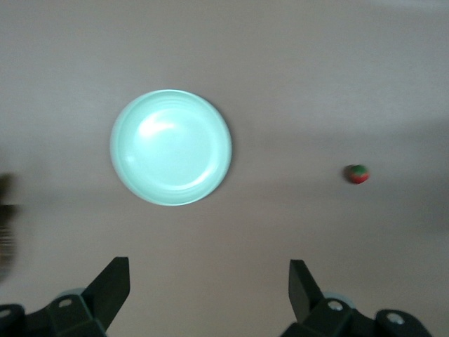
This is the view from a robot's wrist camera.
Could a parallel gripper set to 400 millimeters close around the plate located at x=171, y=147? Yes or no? yes
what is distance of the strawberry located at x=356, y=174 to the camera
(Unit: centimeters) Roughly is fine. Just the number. 49
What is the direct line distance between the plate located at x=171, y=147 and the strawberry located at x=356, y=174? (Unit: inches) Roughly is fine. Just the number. 13
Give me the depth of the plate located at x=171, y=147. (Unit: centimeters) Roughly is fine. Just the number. 48
